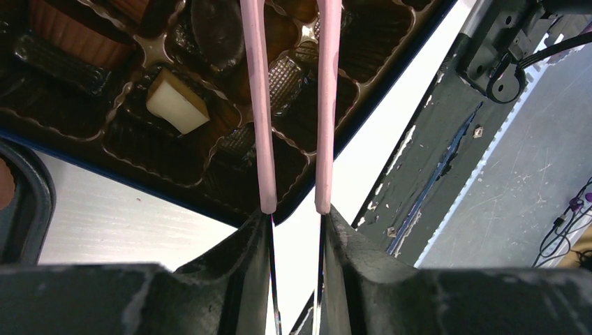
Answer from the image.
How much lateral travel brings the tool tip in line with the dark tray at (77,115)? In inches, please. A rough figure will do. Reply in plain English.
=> That's 3 inches left.
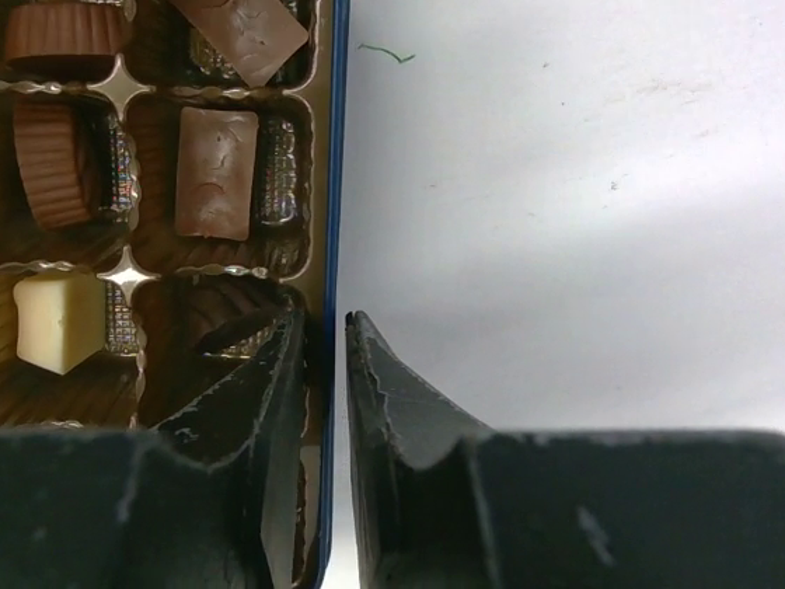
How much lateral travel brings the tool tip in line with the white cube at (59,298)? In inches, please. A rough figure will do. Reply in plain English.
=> That's 3 inches left.
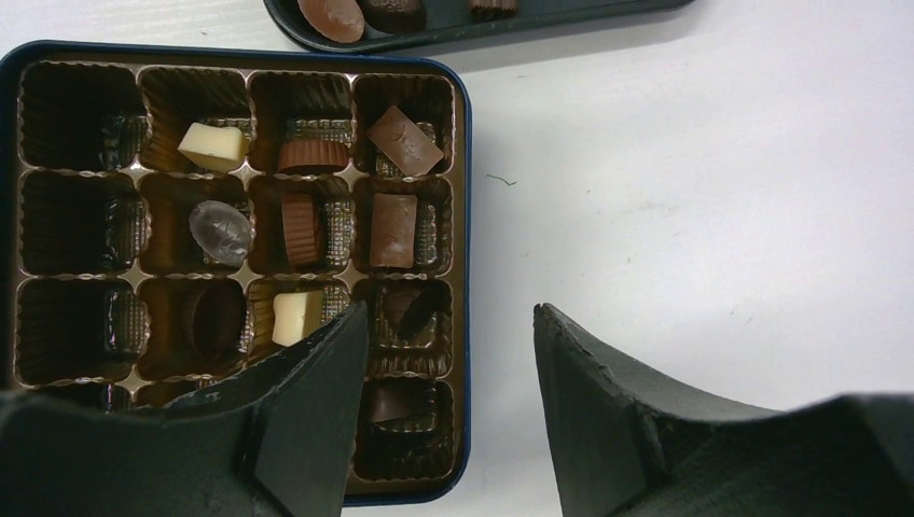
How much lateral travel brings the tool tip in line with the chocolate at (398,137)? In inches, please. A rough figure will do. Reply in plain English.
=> That's 1 inch left.
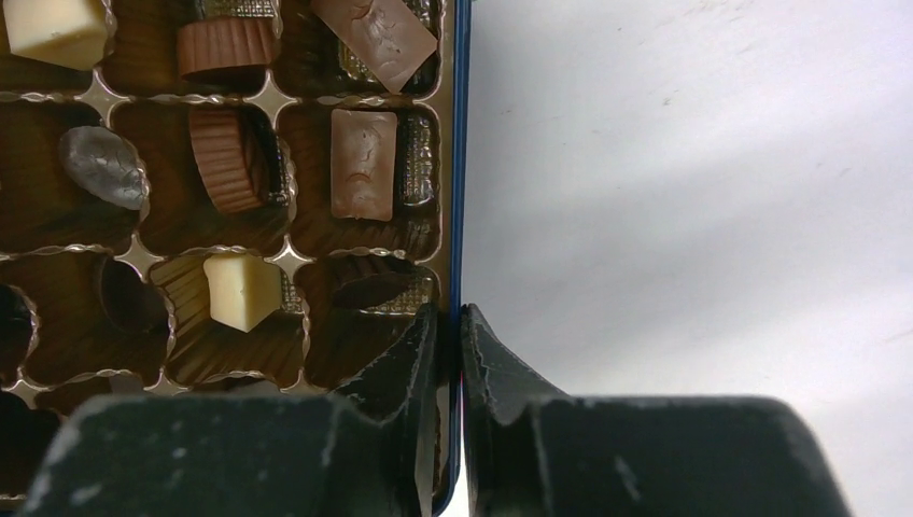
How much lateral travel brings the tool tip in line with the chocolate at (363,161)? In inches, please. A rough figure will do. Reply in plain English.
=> That's 1 inch left.
